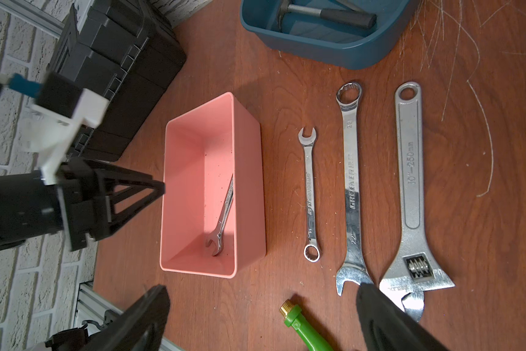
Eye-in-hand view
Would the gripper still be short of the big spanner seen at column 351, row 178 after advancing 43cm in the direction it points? no
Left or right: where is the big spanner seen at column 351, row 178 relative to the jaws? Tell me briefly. My answer: right.
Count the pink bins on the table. One
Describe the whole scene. Several metal wrenches lie on a reddish-brown wooden surface beside a pink bin that has another wrench inside. A blue bin holding a hammer-like tool sits at the top, and a green-handled tool is at the bottom. A black robot gripper and a dark case are on the left, near a white brick-patterned surface.
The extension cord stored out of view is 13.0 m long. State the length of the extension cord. 13.0 m
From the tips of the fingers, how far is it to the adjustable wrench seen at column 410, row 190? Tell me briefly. Approximately 21.0cm.
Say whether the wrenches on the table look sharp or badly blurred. Fairly sharp
